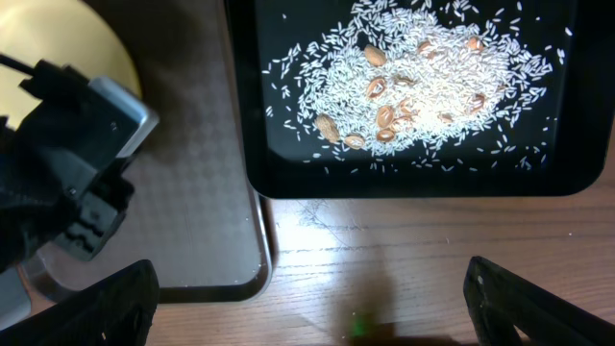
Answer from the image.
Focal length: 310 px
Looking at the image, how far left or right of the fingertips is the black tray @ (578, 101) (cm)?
Right by 21.3 cm.
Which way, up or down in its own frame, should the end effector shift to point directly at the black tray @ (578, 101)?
Up.
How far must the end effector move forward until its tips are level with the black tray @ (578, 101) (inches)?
6.8 in.
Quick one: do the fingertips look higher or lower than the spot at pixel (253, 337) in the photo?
Higher.
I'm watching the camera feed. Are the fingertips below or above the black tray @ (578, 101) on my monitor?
Below.
